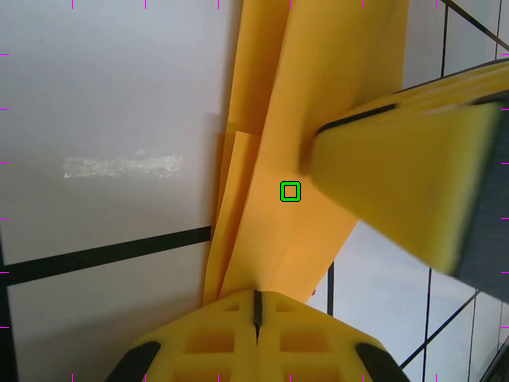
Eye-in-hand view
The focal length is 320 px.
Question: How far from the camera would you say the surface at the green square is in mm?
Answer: 95

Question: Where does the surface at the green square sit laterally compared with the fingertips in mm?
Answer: right by 10

